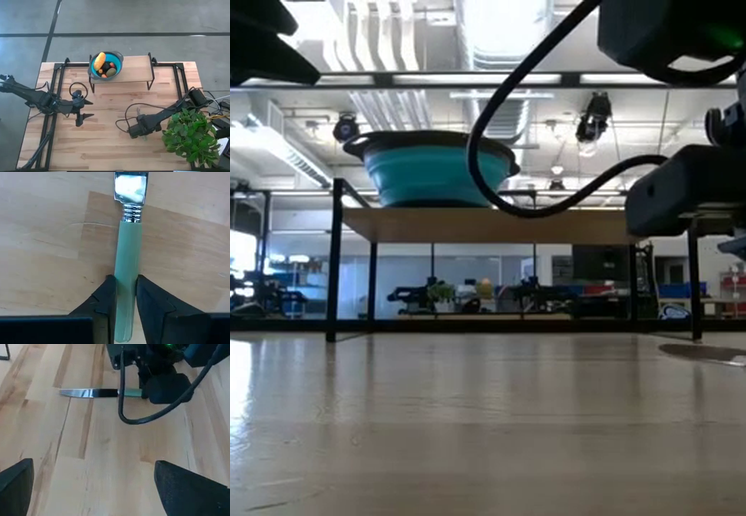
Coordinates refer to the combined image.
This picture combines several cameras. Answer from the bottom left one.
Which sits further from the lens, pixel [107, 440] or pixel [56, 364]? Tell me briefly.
I think pixel [56, 364].

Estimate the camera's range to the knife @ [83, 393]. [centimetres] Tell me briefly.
I'd say 44.0 centimetres.

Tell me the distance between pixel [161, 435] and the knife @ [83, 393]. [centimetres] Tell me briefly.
My estimate is 16.6 centimetres.

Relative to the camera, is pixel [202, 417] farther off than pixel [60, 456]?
Yes

